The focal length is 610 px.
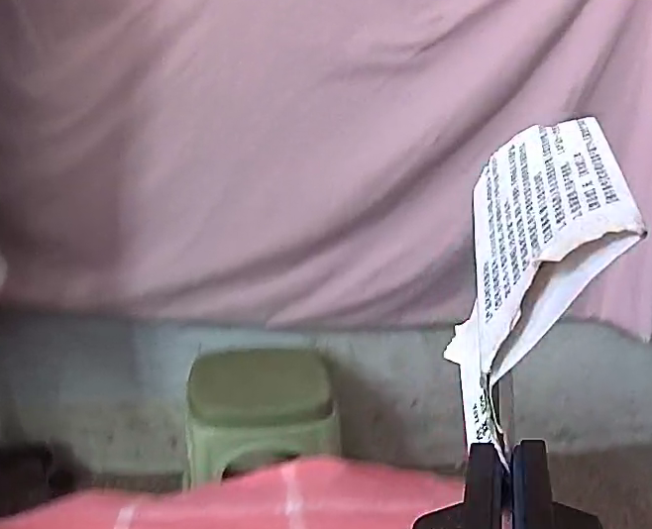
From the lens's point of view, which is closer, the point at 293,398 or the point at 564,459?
the point at 293,398

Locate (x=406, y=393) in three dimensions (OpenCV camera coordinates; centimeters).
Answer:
(15.0, 24.5, 113.3)

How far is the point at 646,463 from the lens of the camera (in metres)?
1.146

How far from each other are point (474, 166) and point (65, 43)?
714 mm

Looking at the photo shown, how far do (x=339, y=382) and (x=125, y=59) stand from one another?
0.680 meters

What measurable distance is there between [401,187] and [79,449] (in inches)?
31.56

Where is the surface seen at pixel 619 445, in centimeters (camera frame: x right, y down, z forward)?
(65.3, 41.4, 121.8)

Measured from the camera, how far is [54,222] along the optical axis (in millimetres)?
951

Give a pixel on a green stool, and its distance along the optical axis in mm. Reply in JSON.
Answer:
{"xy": [263, 405], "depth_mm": 860}

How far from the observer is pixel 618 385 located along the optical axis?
1172 mm

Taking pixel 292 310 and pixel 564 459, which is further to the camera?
pixel 564 459

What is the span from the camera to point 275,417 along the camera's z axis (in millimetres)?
843

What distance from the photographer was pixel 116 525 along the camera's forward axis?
1.015ft

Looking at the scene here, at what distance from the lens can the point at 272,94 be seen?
3.068 ft

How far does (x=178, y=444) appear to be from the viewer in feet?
3.688

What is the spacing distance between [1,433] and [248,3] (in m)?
0.926

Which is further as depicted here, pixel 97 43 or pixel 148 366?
pixel 148 366

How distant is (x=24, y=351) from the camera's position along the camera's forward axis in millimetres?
1049
